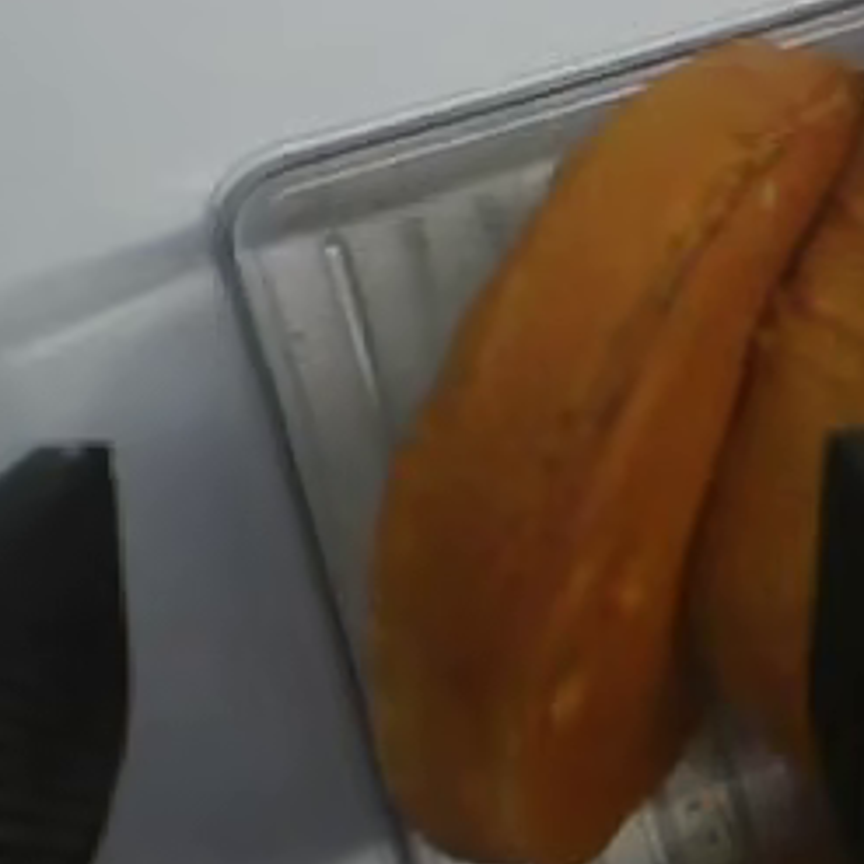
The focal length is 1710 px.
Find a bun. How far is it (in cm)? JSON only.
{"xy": [547, 477], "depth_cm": 15.3}
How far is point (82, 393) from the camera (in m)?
0.233
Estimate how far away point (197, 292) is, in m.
0.234
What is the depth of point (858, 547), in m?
0.110
